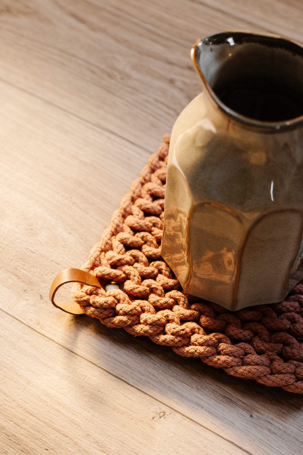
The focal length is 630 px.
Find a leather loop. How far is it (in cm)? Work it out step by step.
Location: (70, 279)
Endpoints: (57, 307), (84, 271)
Span in the image = √((84 - 57)² + (307 - 271)²) = 45 px
Actual span ≈ 3.6 cm
Depth = focal length · actual span / span in the image = 630 · 3.6 / 45 = 50.4 cm
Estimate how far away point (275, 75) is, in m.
0.44
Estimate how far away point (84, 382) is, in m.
0.50
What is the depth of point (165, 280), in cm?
52.1
